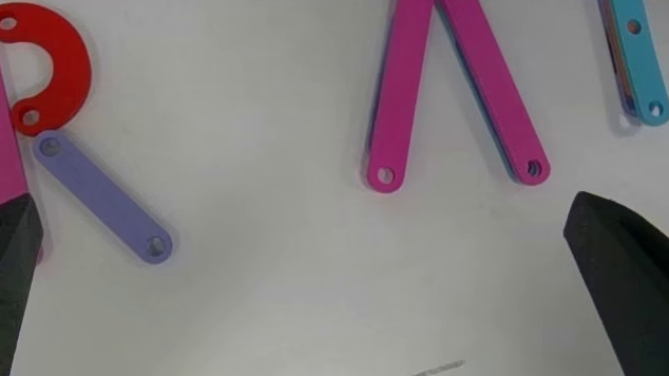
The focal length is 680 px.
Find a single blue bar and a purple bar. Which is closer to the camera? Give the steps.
Single blue bar: pixel (632, 30), depth ≈ 40.0 cm
Purple bar: pixel (101, 198), depth ≈ 33.9 cm
Depths: 33.9 < 40.0
Closer: purple bar
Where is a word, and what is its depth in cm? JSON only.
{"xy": [402, 81], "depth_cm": 36.5}
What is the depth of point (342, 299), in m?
0.356
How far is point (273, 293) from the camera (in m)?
0.351
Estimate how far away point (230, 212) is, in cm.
35.3
